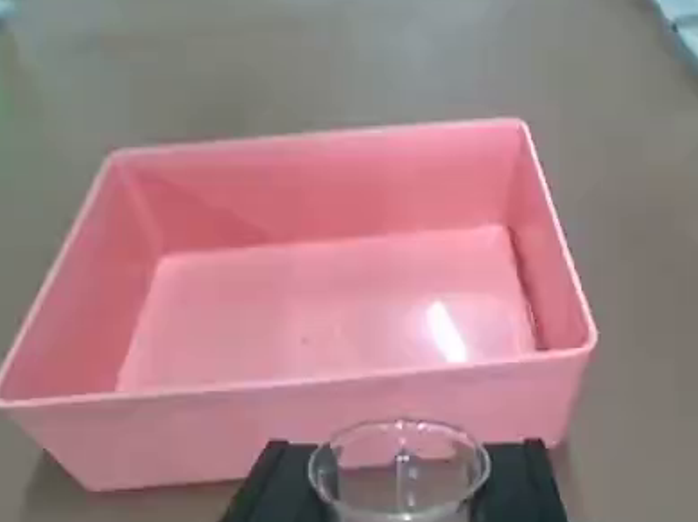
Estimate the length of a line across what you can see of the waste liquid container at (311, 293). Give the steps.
Real size ≈ 31.9 cm
Edges: (21, 330), (578, 275)
Apparent size = √((578 − 21)² + (330 − 275)²) = 560 px
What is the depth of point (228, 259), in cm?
58.1
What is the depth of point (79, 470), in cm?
40.1
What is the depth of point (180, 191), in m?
0.55
